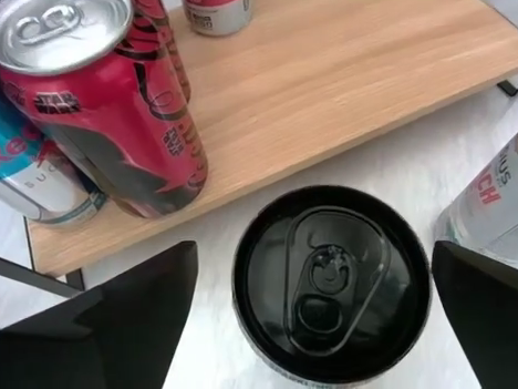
Input: Please say distance from gripper finger tip until the can at 217,8. A rough figure will do.
Output: 24 centimeters
Input: Give the distance from the end effector fingertips to the canned beverage at 78,49. A rough figure will do.
Output: 11 centimeters
